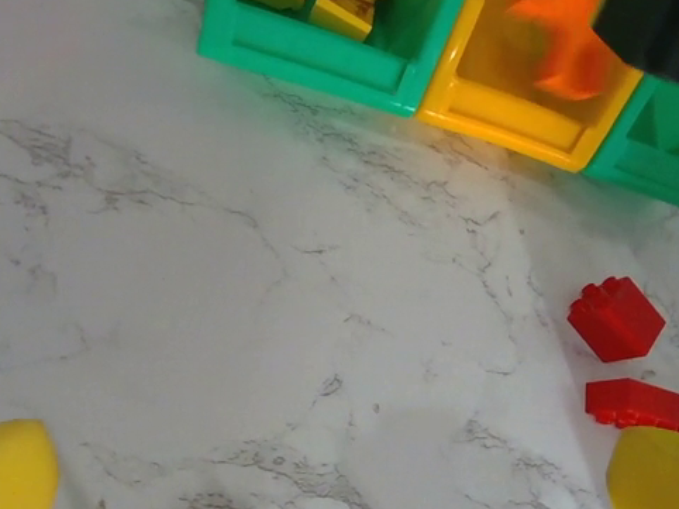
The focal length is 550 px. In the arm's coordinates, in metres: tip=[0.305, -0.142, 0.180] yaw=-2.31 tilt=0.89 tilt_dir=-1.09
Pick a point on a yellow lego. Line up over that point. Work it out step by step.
Yellow lego: pixel (345, 9)
Going straight down, the gripper lands at: (182, 450)
Gap right in the picture ≈ 0.059 m
Gap up in the picture ≈ 0.230 m
Picture right, in the arm's axes = (cos(yaw), sin(yaw)) = (cos(-2.31), sin(-2.31)) = (-0.674, -0.739)
Picture up, in the arm's axes = (-sin(yaw), cos(yaw)) = (0.739, -0.674)
Move = gap right * picture right + gap up * picture up = 0.059 * (-0.674, -0.739) + 0.230 * (0.739, -0.674) = (0.130, -0.199) m
New position = tip + move = (0.305, -0.142) + (0.130, -0.199) = (0.435, -0.341) m
Length of the move = sqrt(0.130^2 + (-0.199)^2) = 0.238 m
Lined up already (within 0.02 m)? 0.238 >= 0.02, so no
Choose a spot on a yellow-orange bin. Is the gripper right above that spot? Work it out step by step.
Yellow-orange bin: pixel (483, 93)
Going straight down, the gripper lands at: (182, 450)
Gap right in the picture ≈ 0.139 m
Gap up in the picture ≈ 0.192 m
Picture right, in the arm's axes = (cos(yaw), sin(yaw)) = (cos(-2.31), sin(-2.31)) = (-0.674, -0.739)
Picture up, in the arm's axes = (-sin(yaw), cos(yaw)) = (0.739, -0.674)
Move = gap right * picture right + gap up * picture up = 0.139 * (-0.674, -0.739) + 0.192 * (0.739, -0.674) = (0.048, -0.232) m
New position = tip + move = (0.305, -0.142) + (0.048, -0.232) = (0.353, -0.374) m
Length of the move = sqrt(0.048^2 + (-0.232)^2) = 0.237 m
Lined up (within 0.02 m)? 0.237 >= 0.02, so no
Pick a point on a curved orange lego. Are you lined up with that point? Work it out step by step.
Curved orange lego: pixel (583, 68)
Going straight down, the gripper lands at: (182, 450)
Gap right in the picture ≈ 0.210 m
Gap up in the picture ≈ 0.227 m
Picture right, in the arm's axes = (cos(yaw), sin(yaw)) = (cos(-2.31), sin(-2.31)) = (-0.674, -0.739)
Picture up, in the arm's axes = (-sin(yaw), cos(yaw)) = (0.739, -0.674)
Move = gap right * picture right + gap up * picture up = 0.210 * (-0.674, -0.739) + 0.227 * (0.739, -0.674) = (0.026, -0.308) m
New position = tip + move = (0.305, -0.142) + (0.026, -0.308) = (0.331, -0.450) m
Length of the move = sqrt(0.026^2 + (-0.308)^2) = 0.309 m
Lined up (within 0.02 m)? 0.309 >= 0.02, so no
